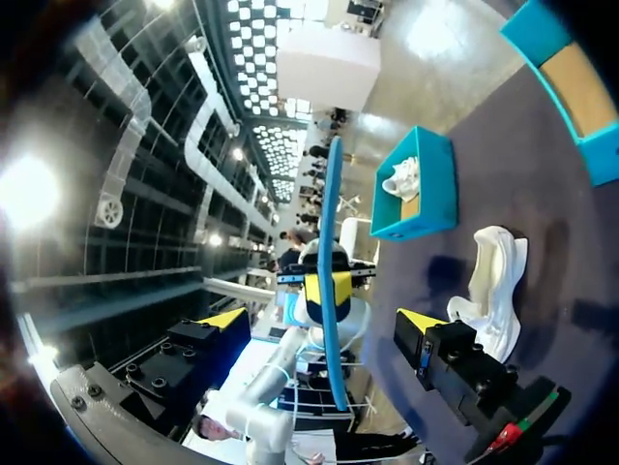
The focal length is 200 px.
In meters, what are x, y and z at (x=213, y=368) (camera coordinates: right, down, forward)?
(-0.044, 0.053, 0.061)

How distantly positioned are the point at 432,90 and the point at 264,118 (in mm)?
6905

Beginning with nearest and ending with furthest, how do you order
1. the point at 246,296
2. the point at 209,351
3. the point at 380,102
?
the point at 209,351 < the point at 380,102 < the point at 246,296

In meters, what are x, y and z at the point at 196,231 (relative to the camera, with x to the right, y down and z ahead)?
(-4.146, -0.233, 5.767)

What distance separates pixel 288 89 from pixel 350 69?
197.9 cm

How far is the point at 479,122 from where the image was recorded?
1.227 feet

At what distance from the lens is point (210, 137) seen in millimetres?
5242

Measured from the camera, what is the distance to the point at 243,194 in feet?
24.801

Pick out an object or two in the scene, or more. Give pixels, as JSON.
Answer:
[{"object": "insole", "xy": [329, 257]}, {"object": "shoe", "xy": [494, 281]}]

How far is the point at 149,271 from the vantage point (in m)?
3.892

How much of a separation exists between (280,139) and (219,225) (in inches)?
157.17

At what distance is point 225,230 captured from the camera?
7.131 m

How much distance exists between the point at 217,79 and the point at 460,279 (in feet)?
24.384

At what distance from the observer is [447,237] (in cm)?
52.2

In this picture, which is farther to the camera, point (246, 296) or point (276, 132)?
point (276, 132)

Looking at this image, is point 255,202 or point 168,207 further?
point 255,202

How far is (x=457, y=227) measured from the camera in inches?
18.82

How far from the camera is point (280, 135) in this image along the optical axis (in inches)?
276.80
